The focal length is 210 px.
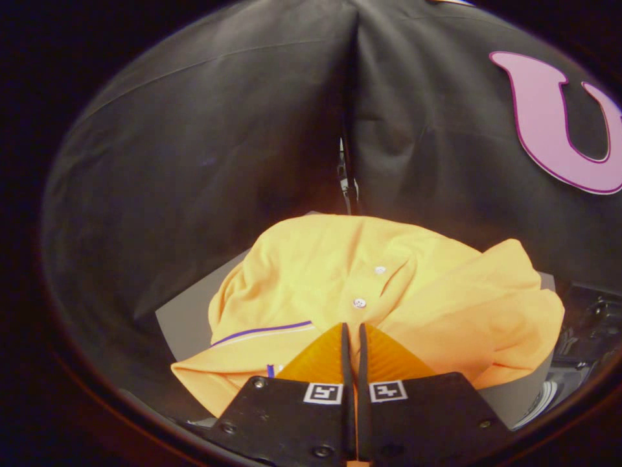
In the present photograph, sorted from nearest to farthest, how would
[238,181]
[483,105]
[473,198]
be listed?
[483,105] < [473,198] < [238,181]

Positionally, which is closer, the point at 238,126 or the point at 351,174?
the point at 238,126

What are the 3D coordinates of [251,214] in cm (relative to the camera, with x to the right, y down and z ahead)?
(-12.8, -4.7, 44.2)

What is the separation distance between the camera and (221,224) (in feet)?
1.39

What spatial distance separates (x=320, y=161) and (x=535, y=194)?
428mm

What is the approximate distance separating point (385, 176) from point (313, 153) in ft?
0.54

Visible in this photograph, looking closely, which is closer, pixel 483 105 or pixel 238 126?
pixel 483 105

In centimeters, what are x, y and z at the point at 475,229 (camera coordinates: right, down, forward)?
(29.6, -1.2, 30.4)

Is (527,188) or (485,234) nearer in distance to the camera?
(527,188)

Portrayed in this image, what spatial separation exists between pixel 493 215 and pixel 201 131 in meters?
0.55

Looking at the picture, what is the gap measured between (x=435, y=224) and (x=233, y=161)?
42.0 cm

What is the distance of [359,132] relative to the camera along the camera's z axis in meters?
0.38

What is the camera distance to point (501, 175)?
219 millimetres

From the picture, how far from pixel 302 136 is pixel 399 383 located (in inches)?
17.79

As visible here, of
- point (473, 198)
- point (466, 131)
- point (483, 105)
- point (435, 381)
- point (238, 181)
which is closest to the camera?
point (435, 381)

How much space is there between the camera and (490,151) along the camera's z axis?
214 mm

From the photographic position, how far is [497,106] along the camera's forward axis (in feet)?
0.52

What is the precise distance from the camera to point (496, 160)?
0.703 feet

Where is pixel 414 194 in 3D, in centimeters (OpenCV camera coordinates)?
(19.5, -9.0, 36.8)

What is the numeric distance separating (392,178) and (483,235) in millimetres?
220

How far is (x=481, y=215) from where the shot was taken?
0.28 m

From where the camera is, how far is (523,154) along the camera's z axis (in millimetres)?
170

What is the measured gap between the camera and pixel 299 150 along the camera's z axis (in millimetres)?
411
